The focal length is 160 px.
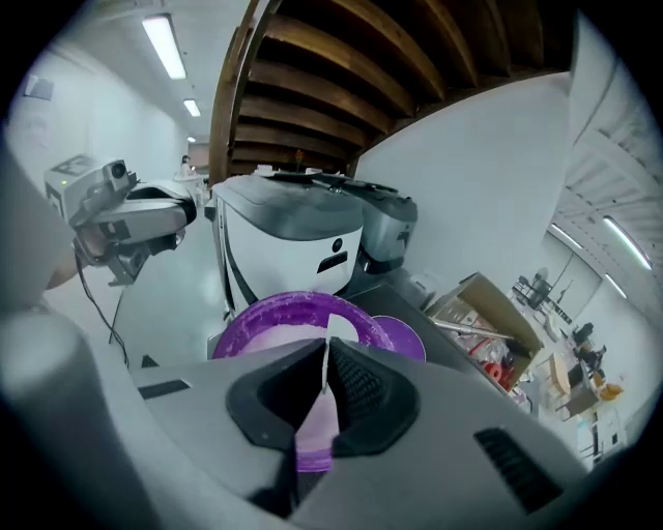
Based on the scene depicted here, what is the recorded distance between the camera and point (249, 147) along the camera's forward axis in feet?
3.74

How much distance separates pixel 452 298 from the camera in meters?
0.59

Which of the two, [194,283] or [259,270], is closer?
[259,270]

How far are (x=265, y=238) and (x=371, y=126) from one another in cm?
139.3

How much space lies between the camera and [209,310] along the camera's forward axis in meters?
1.06

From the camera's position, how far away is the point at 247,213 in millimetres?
385

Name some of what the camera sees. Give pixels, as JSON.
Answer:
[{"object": "scoop", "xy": [342, 328]}]

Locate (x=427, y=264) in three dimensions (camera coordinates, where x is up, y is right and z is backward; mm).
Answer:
(-18, 861, -1276)

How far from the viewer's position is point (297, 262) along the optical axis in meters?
0.45

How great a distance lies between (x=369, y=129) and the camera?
46.59 inches

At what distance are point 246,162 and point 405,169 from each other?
59.32 inches

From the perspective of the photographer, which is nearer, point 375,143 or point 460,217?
point 460,217

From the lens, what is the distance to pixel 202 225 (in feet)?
7.21

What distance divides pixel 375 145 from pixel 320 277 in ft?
4.93

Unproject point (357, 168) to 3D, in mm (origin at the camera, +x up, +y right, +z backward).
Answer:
(1051, 297, -1578)

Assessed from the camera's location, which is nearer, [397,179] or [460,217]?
[460,217]

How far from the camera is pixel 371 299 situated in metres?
0.44

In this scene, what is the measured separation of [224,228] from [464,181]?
147.3 centimetres
